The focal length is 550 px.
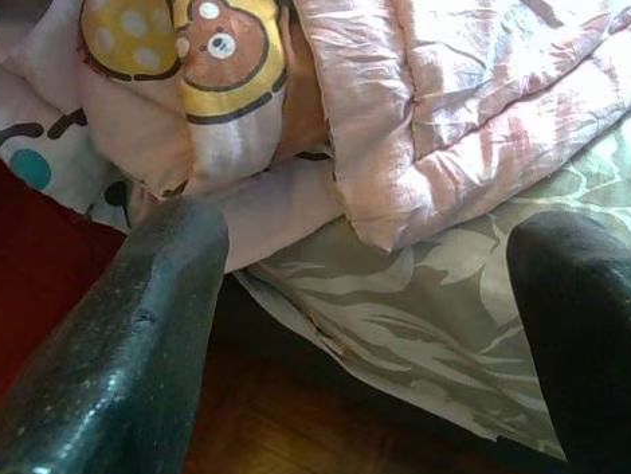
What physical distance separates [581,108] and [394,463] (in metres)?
0.472

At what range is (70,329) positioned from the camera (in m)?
0.064

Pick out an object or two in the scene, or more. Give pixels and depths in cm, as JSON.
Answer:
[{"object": "pink cartoon-print blanket", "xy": [298, 30], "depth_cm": 27.5}]

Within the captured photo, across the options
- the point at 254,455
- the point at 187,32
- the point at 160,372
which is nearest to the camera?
the point at 160,372

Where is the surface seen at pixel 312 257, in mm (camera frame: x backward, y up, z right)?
(-366, -13, -2)

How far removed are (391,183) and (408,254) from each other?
56 millimetres

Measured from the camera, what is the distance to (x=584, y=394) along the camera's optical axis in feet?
0.254

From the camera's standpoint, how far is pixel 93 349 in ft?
0.199

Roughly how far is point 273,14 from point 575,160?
0.644 ft

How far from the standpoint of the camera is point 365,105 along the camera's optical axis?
282mm

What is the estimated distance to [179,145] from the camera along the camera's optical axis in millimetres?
293

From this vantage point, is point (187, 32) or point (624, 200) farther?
point (624, 200)

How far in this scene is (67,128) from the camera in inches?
13.00

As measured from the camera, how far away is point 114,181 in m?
0.389

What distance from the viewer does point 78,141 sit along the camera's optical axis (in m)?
0.333

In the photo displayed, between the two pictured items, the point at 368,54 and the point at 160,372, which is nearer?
the point at 160,372

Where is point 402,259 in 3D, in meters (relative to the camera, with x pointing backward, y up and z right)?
(-0.333, -0.014, 0.053)

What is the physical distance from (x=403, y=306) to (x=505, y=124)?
13.7cm
